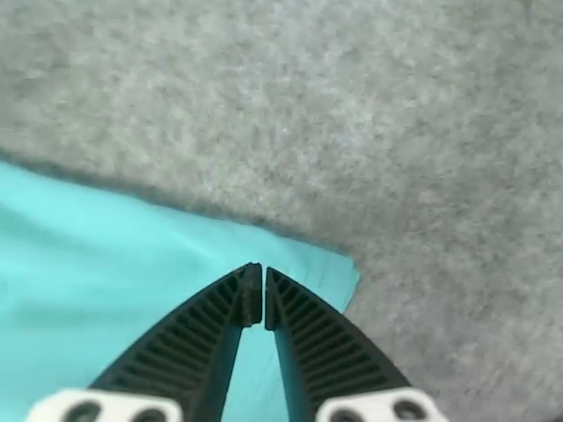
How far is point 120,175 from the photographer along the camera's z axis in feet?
0.491

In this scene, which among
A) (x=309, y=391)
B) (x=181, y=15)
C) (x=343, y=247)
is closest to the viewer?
(x=309, y=391)

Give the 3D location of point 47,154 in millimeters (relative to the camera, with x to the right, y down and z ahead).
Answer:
(-88, -21, 145)

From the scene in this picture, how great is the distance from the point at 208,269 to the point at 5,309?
0.077m

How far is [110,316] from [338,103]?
11.9 centimetres

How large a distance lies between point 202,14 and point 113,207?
7.7 centimetres

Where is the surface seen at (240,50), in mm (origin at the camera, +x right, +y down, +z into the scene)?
(-18, -58, 144)

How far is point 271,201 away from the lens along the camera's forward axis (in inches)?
6.20

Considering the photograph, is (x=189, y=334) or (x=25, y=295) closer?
(x=189, y=334)

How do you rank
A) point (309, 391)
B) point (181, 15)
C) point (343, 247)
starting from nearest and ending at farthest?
point (309, 391)
point (181, 15)
point (343, 247)

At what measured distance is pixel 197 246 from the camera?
0.148 m

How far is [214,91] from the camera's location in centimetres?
14.6

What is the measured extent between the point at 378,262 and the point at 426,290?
26 millimetres

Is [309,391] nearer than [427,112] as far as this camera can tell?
Yes

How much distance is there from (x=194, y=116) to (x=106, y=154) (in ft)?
0.117

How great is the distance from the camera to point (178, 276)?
150 mm

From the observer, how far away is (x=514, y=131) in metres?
0.161

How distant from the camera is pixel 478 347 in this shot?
7.14 inches

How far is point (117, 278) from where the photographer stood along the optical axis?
0.149 metres

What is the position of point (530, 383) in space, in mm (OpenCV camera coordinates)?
(115, 82, 189)

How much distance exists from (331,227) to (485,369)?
10.2cm

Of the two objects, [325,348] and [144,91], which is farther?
[144,91]

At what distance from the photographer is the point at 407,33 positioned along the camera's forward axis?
14.9 centimetres
